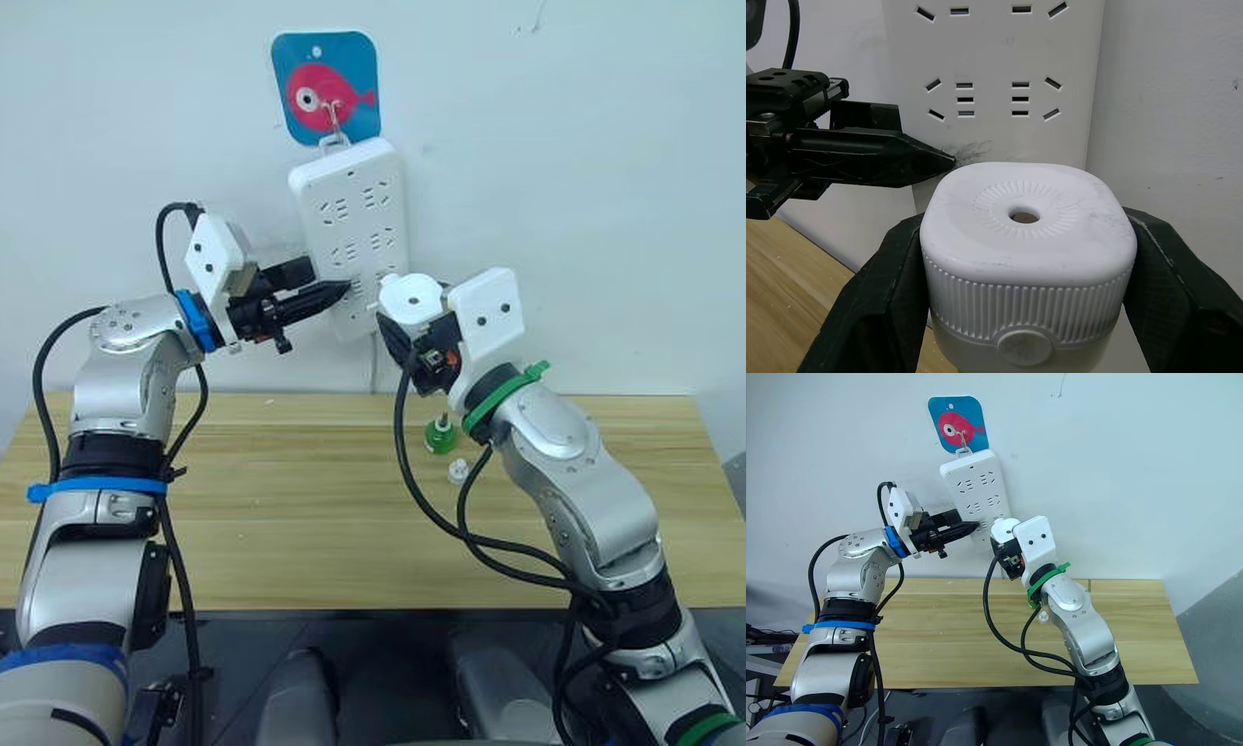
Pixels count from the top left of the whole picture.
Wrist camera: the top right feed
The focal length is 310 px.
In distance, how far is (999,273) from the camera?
6.4cm

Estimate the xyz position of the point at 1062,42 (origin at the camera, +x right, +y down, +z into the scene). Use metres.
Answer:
(0.026, -0.055, 0.113)

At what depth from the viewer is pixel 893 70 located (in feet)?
0.416

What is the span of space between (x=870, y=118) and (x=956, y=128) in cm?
6.6

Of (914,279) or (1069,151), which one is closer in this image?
(914,279)

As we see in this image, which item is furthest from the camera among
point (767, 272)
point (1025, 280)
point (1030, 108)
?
point (767, 272)

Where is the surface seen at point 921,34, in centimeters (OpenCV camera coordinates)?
(-2.9, -6.0, 11.7)

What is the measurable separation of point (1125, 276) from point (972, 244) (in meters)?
0.036

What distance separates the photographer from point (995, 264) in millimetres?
64

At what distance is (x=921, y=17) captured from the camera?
113 mm

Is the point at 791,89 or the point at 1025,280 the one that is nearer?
the point at 1025,280

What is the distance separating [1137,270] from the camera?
0.255 feet

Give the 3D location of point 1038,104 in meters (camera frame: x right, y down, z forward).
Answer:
(0.018, -0.035, 0.126)

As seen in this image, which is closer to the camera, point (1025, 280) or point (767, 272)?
point (1025, 280)

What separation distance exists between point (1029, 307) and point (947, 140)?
0.094 meters

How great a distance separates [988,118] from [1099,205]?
0.068 m

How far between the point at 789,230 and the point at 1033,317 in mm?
545

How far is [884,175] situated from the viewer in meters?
0.135

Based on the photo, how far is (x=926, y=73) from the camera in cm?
12.6

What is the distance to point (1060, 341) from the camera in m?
0.071

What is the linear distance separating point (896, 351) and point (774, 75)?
0.475ft

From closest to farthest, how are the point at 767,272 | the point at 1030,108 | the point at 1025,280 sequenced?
1. the point at 1025,280
2. the point at 1030,108
3. the point at 767,272

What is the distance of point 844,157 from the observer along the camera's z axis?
13.1cm
